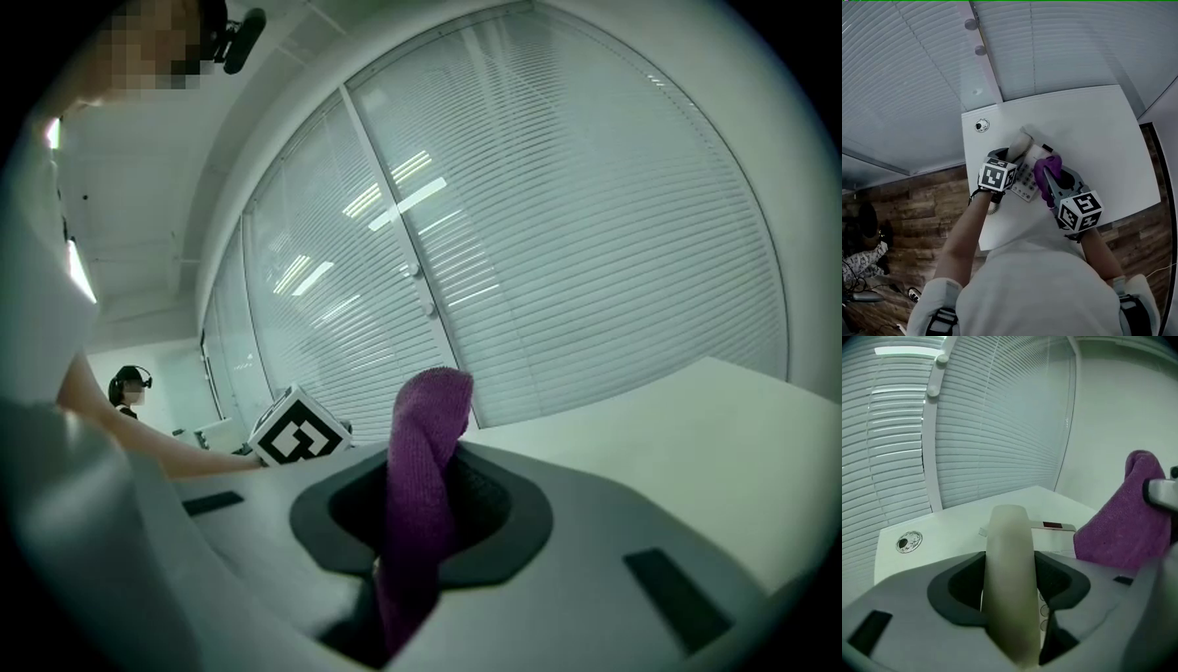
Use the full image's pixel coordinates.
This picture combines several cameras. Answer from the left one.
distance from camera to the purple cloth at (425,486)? From the viewpoint of this photo, the purple cloth at (425,486) is 6.6 cm away.
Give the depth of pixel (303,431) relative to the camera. Along the camera's viewing axis, pixel (303,431) is 14.0 cm out.
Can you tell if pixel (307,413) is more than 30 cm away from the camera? no
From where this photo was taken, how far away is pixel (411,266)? In this image, the depth of pixel (411,266) is roughly 48.4 cm.
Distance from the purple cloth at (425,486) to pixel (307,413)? Pixel (307,413) and the purple cloth at (425,486) sit about 12.6 cm from each other.
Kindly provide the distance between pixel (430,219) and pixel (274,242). The segment joining pixel (430,219) and pixel (274,242) has a length of 88.0 cm.
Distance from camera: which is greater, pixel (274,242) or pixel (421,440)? Ranking pixel (274,242) and pixel (421,440) by depth, the farther comes out as pixel (274,242).
